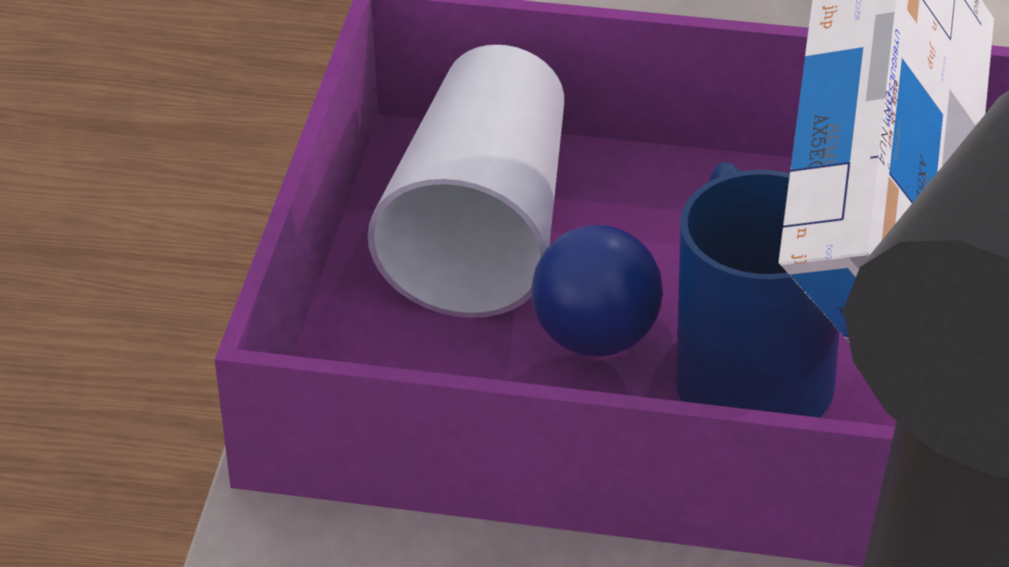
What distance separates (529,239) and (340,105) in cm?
10.6

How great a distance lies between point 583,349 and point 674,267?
0.320 feet

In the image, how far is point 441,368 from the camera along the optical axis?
1.223 meters

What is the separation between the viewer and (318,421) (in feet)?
3.736

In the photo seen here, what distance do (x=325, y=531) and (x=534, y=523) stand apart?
8.7 centimetres

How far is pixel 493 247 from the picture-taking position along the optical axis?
1270 millimetres

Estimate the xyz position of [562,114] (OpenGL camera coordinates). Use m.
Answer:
(0.027, 0.078, -1.290)

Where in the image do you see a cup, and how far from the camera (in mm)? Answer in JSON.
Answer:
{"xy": [488, 151], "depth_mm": 1214}

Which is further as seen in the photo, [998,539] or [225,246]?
[225,246]

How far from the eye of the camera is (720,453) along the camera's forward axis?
3.634 feet

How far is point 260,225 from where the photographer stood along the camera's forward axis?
2.732 meters

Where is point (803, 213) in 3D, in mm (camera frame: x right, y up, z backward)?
(117, 27, -1089)

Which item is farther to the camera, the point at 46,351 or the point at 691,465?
the point at 46,351

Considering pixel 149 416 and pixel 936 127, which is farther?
pixel 149 416

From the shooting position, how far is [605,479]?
1.130 metres

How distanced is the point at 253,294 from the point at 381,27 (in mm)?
213

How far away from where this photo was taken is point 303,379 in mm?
1124

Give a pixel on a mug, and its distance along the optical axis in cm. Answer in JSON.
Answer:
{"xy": [747, 313], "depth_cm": 114.0}

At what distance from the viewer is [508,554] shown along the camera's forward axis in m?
1.145
